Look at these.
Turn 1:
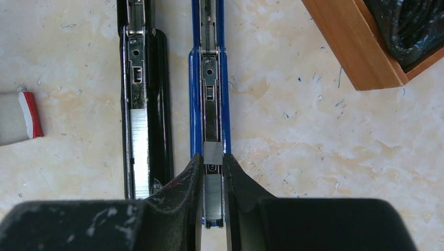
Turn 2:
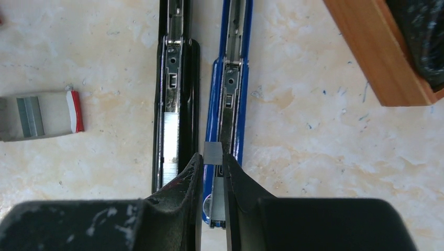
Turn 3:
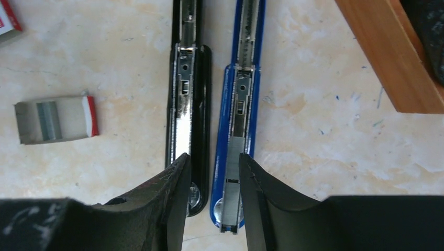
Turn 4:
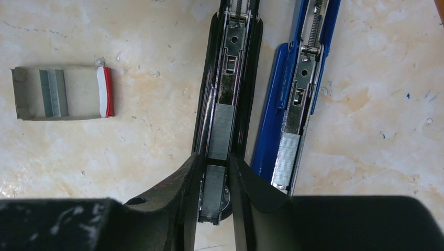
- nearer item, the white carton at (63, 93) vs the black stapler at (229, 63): The black stapler.
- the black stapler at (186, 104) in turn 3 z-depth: 179 millimetres.
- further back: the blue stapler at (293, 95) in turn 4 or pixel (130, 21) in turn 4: Pixel (130, 21) in turn 4.
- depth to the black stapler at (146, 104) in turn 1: 163 millimetres.
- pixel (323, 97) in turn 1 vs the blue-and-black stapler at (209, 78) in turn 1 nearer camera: The blue-and-black stapler at (209, 78) in turn 1.
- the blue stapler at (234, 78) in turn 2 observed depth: 179 millimetres.
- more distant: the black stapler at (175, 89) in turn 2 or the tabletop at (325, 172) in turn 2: The tabletop.
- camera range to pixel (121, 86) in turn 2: 205 millimetres.
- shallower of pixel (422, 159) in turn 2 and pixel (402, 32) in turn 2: Pixel (402, 32) in turn 2.
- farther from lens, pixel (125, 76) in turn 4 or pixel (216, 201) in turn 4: Pixel (125, 76) in turn 4.
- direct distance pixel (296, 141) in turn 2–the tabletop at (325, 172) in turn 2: 41 millimetres.
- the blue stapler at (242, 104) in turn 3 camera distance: 182 millimetres.
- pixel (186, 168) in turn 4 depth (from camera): 111 millimetres.
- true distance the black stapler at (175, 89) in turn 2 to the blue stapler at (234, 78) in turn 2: 48 millimetres.
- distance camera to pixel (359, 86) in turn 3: 203 millimetres.
